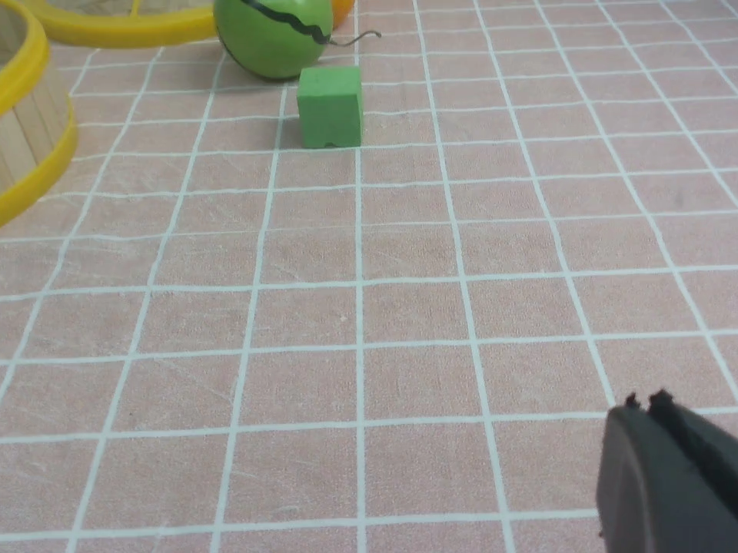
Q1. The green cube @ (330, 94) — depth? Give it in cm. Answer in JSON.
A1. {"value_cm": 38.8}

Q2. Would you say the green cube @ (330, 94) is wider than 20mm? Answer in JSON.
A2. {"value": true}

